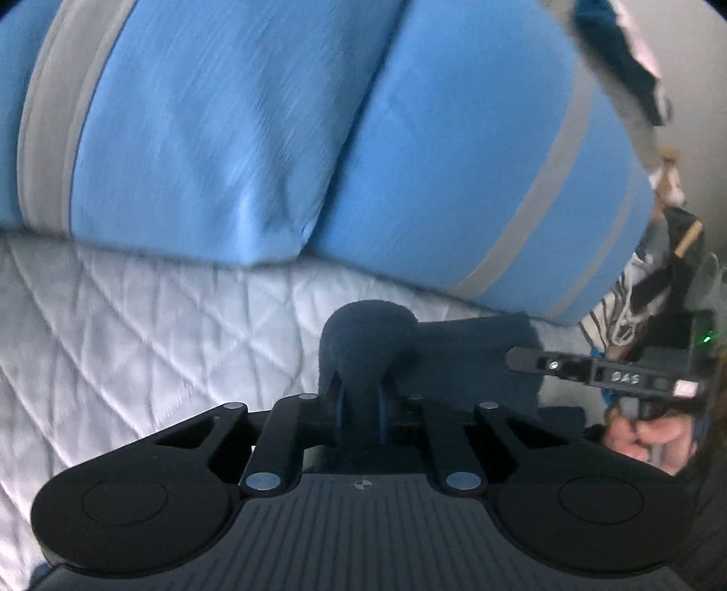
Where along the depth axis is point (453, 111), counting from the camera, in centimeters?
Approx. 23.1 cm.
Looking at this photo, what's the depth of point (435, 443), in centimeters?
Approx. 7.4 cm.
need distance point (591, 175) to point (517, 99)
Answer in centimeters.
Approx. 15.5 cm.
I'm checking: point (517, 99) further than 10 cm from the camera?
Yes.
